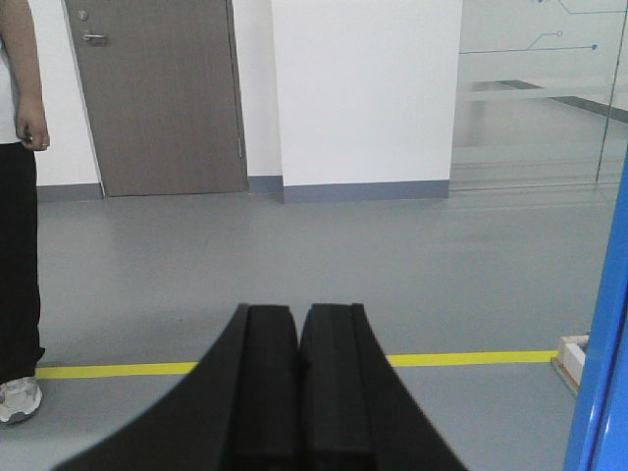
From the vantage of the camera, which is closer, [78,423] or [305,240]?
[78,423]

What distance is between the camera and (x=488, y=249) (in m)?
2.163

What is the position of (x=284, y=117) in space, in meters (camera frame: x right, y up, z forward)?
(-0.097, 0.533, 2.655)

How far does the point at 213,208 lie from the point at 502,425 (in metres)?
1.975

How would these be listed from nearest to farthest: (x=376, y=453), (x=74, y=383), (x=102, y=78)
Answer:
(x=376, y=453) < (x=74, y=383) < (x=102, y=78)

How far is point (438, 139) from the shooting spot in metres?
2.695

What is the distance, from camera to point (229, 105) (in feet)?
9.416

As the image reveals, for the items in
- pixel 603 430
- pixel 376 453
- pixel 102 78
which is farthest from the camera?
pixel 102 78

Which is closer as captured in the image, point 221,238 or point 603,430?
point 603,430

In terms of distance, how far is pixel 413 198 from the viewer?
110.44 inches

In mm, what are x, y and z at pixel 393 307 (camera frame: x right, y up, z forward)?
(336, -339, 1767)

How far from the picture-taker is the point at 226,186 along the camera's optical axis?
3060 mm

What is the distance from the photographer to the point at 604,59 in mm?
2657

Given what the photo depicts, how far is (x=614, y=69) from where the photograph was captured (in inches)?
105.38

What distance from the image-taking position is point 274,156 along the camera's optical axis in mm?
2976

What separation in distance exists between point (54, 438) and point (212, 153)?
1.959 meters

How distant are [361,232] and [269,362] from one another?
7.637 ft

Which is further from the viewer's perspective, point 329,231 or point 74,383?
point 329,231

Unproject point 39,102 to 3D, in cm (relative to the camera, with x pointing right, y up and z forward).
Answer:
(-60.2, 25.8, 112.3)

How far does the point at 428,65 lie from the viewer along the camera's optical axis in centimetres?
254.8

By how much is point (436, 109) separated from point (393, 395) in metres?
2.712

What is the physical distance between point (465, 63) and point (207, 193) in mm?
1698

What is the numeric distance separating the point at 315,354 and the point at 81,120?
3169mm
